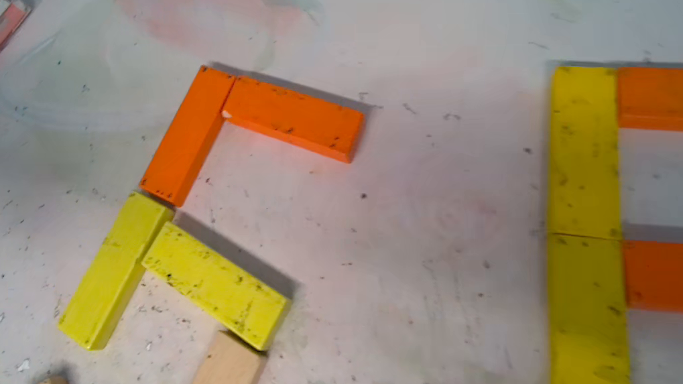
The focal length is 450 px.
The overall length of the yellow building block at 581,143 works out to 8.8cm.
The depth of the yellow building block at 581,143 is 23.7cm.
